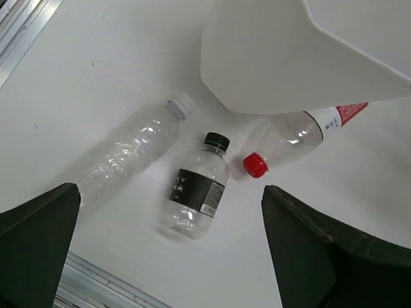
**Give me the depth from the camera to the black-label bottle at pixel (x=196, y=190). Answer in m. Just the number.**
0.398

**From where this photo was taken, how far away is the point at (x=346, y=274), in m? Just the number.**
0.076

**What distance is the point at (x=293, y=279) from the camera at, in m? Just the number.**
0.110

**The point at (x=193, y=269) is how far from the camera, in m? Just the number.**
0.452

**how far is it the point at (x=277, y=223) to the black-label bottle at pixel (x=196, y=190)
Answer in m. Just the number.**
0.272

